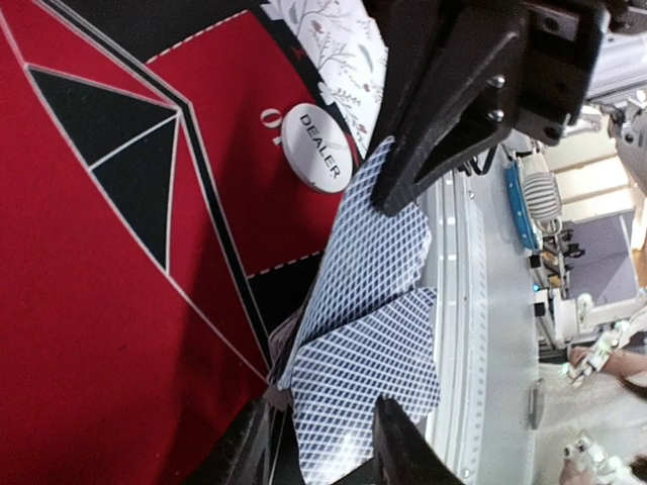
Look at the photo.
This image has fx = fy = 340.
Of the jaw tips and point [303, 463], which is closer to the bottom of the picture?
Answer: point [303, 463]
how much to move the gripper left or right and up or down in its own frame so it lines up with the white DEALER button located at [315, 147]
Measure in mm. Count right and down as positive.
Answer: (-3, -57)
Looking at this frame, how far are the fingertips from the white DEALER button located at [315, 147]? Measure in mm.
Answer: 116
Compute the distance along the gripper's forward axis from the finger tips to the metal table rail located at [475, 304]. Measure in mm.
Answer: 182
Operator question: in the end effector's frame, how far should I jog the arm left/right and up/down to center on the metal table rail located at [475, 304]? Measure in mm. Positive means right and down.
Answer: (145, 99)
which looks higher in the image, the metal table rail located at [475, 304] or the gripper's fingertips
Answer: the metal table rail located at [475, 304]
